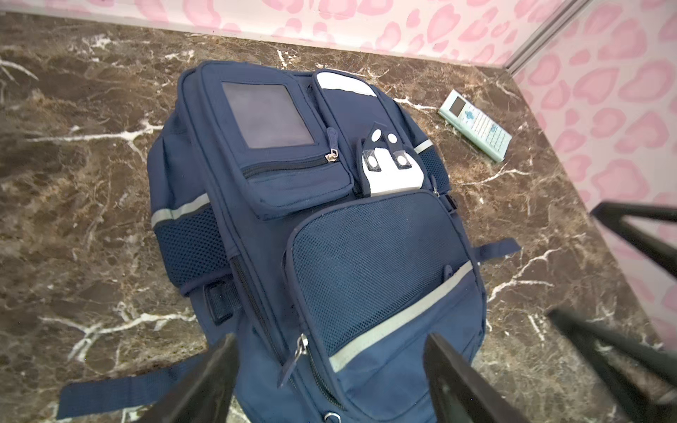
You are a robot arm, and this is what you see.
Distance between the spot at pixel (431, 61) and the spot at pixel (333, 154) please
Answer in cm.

I get 46.7 cm.

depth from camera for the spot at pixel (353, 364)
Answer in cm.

Somewhere near 16.9 cm.

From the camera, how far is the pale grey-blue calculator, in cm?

The camera is 49.1 cm from the pale grey-blue calculator.

